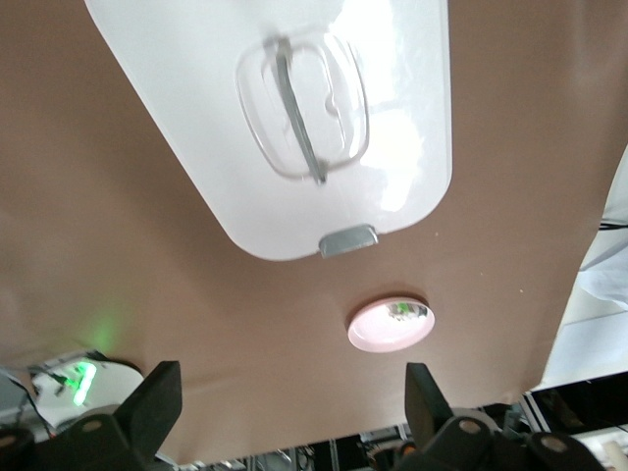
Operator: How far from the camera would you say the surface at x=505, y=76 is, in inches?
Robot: The depth is 18.2 inches.
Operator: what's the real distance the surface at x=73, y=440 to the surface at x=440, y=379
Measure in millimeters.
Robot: My estimate is 1040 millimeters.
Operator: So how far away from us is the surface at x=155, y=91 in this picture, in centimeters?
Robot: Its depth is about 27.9 centimeters.
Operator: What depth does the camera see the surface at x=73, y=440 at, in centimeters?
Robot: About 9.9 centimeters.
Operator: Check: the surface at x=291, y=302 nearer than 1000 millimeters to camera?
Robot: Yes
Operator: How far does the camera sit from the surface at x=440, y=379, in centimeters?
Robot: Somewhere near 100.8 centimeters.
